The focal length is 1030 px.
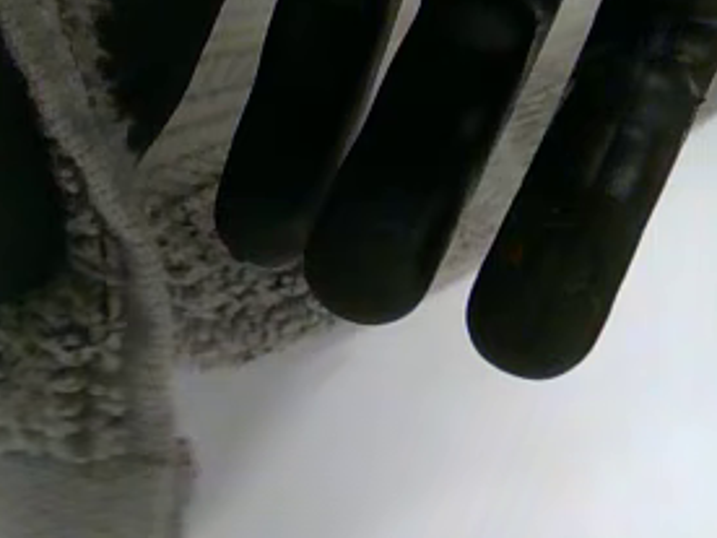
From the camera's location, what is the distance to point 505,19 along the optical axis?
0.426 feet

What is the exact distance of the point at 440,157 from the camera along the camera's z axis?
0.129 metres

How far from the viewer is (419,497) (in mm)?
239

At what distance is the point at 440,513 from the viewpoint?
241 millimetres

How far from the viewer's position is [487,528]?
24.9 centimetres

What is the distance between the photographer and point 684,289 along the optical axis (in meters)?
0.318

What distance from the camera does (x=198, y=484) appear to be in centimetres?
20.5

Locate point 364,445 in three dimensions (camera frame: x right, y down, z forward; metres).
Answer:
(0.001, 0.040, 0.233)

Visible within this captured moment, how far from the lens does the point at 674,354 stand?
1.007 ft

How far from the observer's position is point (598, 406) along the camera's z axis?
28.2 cm

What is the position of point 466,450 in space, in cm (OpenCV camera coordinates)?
(2.6, 4.4, 25.1)

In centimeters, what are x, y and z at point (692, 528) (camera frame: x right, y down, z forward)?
(9.2, 7.3, 29.3)
